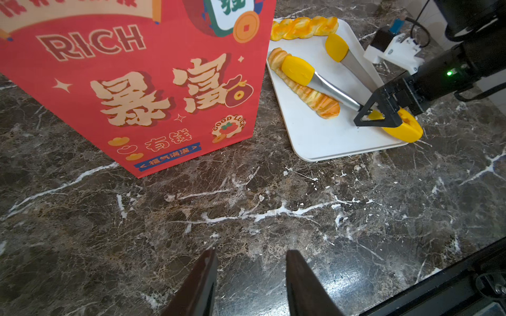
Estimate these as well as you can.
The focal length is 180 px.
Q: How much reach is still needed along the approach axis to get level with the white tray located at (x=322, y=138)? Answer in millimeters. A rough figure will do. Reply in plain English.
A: Still 273 mm.
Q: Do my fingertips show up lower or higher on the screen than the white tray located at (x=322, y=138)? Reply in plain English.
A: The fingertips are lower in the photo.
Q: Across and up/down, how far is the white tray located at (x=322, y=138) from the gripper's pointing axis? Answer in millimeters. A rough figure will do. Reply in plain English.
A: It's 144 mm right and 42 mm down in the gripper's frame.
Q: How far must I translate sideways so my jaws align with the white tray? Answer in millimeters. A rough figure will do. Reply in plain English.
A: Close to 144 mm right.
